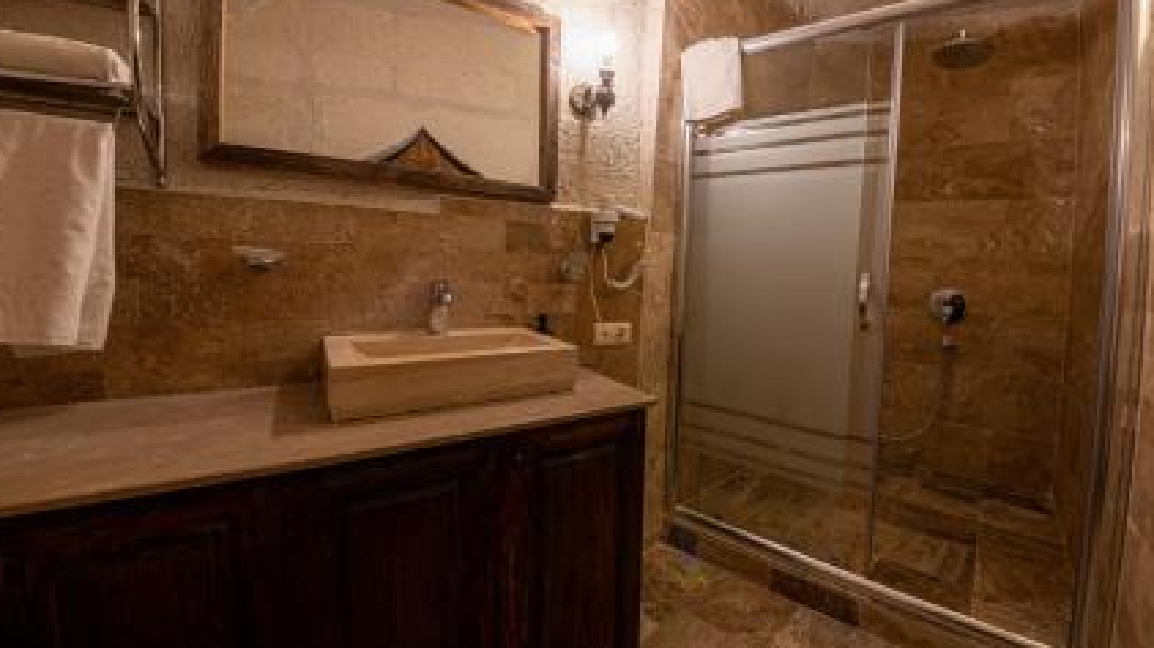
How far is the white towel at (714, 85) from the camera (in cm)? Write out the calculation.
Endpoints: (711, 38), (711, 121)
Actual span ≈ 32.6 cm
Span in the image = 121 − 38 = 83 px
Focal length ≈ 480 px
Distance = focal length × actual span ÷ span in the image = 480 × 32.6 ÷ 83 = 188.5 cm
